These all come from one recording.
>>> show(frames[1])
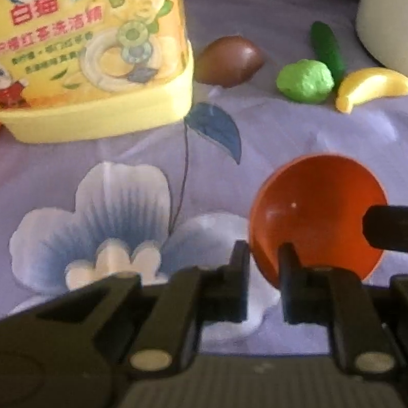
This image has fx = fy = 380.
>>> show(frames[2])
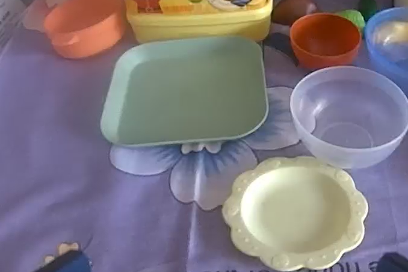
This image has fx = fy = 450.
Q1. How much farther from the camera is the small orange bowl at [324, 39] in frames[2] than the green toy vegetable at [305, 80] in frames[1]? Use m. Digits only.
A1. 0.160

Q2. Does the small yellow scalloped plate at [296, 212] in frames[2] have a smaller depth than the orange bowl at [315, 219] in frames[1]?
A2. no

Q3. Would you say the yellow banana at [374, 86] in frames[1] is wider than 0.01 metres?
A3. yes

